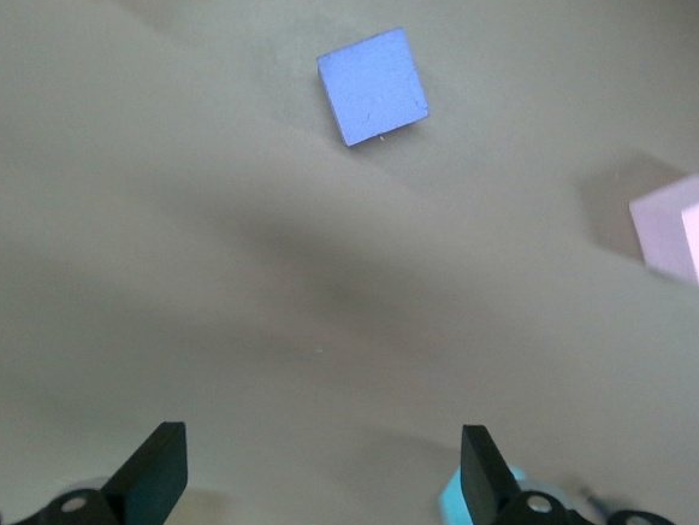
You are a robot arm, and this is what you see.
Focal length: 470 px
finger-to-block @ (371,81) gap = 220 mm
